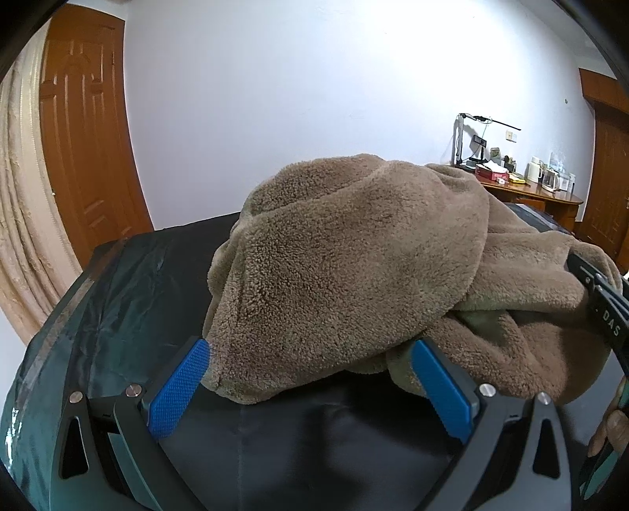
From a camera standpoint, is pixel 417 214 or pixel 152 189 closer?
pixel 417 214

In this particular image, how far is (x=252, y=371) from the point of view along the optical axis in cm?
13.5

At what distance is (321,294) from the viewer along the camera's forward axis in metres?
0.126

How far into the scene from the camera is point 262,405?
0.547 feet

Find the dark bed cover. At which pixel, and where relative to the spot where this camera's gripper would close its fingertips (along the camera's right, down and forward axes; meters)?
(130, 299), offset (-0.255, 0.006, 0.151)

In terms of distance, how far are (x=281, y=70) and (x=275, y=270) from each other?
1.321 m

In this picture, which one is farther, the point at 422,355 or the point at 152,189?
the point at 152,189

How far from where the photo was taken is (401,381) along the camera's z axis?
0.129 meters

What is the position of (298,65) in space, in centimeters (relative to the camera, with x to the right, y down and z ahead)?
(-5.0, -107.0, 93.9)

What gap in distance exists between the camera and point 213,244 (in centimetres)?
38.1

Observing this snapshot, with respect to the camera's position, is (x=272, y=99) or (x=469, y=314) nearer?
(x=469, y=314)

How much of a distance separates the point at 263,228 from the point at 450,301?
0.106 meters

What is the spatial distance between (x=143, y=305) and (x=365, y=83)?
1.436m

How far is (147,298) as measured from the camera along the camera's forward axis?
282 mm

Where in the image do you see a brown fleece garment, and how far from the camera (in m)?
(354, 256), 0.125 m

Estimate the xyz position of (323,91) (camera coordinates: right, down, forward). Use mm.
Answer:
(81, -957, 1047)

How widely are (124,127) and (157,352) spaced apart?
4.607 feet

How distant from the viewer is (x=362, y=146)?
125.8 cm

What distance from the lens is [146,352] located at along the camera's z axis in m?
0.209
